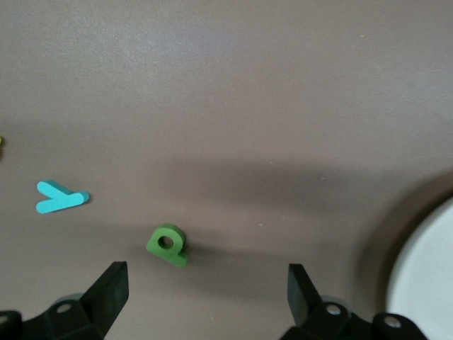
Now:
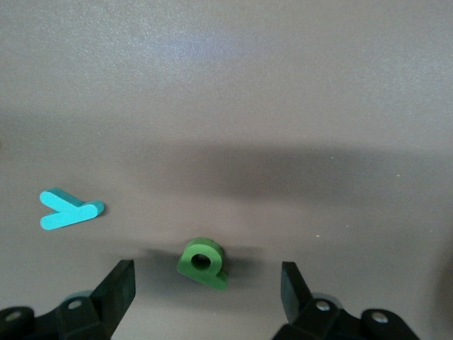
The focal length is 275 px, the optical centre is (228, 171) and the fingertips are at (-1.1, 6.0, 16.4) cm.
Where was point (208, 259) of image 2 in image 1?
[171, 241]
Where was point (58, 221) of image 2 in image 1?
[50, 206]
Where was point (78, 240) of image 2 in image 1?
[65, 223]
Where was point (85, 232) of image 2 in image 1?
[71, 216]
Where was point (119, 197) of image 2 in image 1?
[102, 189]
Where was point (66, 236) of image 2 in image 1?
[56, 219]
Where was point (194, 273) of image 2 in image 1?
[159, 251]
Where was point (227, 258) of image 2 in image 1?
[188, 241]
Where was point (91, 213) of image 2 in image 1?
[78, 201]
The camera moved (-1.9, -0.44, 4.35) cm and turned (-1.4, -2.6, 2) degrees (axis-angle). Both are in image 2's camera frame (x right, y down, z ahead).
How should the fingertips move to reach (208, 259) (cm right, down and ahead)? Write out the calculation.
Same point in image 1: (171, 241)
Lens distortion: small
Without the rotation = (171, 241) rotated by (1.4, 2.6, -2) degrees = (187, 235)
Shift in y = 235 - 259 = -24 px
Pixels from centre = 235 - 171 = 64 px
Depth = (focal length * move down - pixels from centre * move ahead) / shift = (275 * (-0.44) - 64 * 4.35) / (-24) = (-121 - 278.4) / (-24) = -399.4 / (-24) = 16.6 cm
Right of the camera = (x - centre x) * depth / focal length = (208 - 228) * 16.6 / 275 = -1.2 cm
Down from the camera = (y - centre y) * depth / focal length = (259 - 171) * 16.6 / 275 = 5.3 cm
From the fingertips = (right, down, depth) - fingertips = (-1.2, 5.3, 16.6) - (-1.1, 6.0, 16.4) = (-0.1, -0.7, 0.2) cm
Between the fingers? yes
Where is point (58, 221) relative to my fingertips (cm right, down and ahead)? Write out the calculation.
Same point in image 1: (50, 206)
Lens distortion: small
Without the rotation = (50, 206) rotated by (1.4, 2.6, -2) degrees = (69, 204)
Shift in y = 204 - 221 = -17 px
Pixels from centre = 204 - 171 = 33 px
Depth = (focal length * move down - pixels from centre * move ahead) / shift = (275 * (-0.44) - 33 * 4.35) / (-17) = (-121 - 143.55) / (-17) = -264.55 / (-17) = 15.6 cm
Right of the camera ≈ -9.8 cm
Down from the camera ≈ 2.9 cm
From the fingertips = (right, down, depth) - fingertips = (-9.8, 2.9, 15.6) - (-1.1, 6.0, 16.4) = (-8.7, -3.1, -0.8) cm
Between the fingers? no
